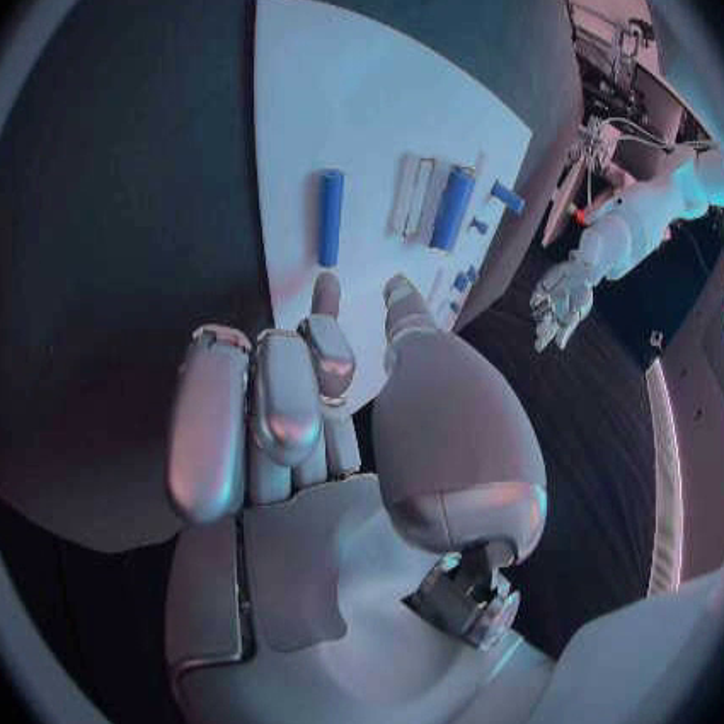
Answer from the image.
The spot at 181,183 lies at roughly 3 inches from the camera.
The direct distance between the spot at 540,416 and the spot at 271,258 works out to 48 inches.
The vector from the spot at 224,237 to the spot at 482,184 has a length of 11 inches.
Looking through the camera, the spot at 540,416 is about 36 inches away.
